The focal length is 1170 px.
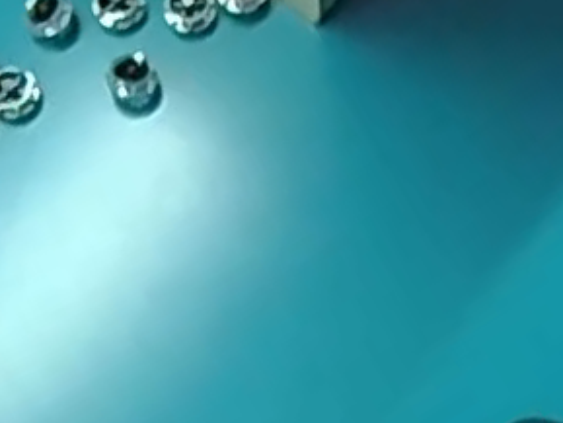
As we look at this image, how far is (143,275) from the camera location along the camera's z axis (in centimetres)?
59.4

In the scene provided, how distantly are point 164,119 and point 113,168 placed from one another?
3.6 cm

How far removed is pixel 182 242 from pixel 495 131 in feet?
0.570

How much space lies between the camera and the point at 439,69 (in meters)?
0.622

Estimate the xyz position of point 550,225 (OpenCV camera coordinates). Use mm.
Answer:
(139, 7, 607)

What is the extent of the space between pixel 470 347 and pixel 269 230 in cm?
11.9

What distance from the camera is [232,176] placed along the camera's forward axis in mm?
606

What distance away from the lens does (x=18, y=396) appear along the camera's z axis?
0.572 metres

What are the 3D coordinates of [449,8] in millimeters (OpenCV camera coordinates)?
(89, -108, 626)

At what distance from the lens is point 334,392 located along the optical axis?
597 mm

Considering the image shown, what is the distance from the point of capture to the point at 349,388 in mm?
596

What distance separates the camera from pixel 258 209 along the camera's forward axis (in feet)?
1.985

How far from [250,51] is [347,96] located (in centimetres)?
5.6

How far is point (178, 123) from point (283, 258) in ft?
0.289

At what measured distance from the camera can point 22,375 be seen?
574 mm

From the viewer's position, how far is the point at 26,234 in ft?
1.945

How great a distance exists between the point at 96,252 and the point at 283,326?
10.2cm

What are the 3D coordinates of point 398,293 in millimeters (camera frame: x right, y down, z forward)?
(60, 42, 604)
